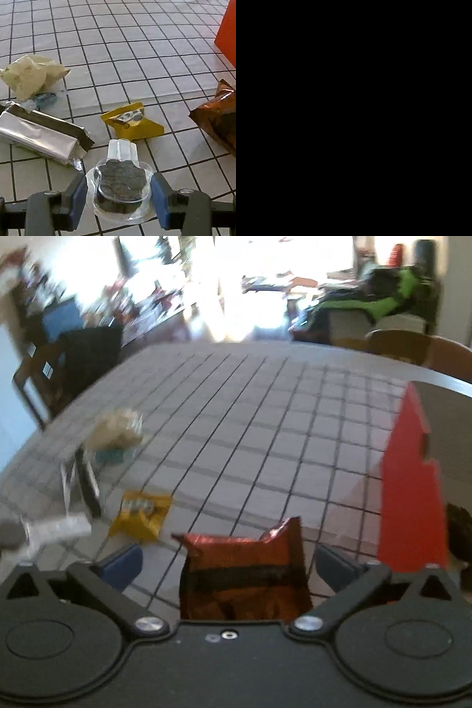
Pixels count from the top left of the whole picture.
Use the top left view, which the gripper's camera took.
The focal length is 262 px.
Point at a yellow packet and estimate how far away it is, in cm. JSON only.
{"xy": [131, 122], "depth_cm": 29.4}
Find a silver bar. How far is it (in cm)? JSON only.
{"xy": [34, 136], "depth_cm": 26.9}
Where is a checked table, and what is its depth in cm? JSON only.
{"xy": [121, 31], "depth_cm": 44.8}
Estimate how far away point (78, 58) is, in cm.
39.0
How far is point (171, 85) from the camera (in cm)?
37.3
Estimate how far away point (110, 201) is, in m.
0.13
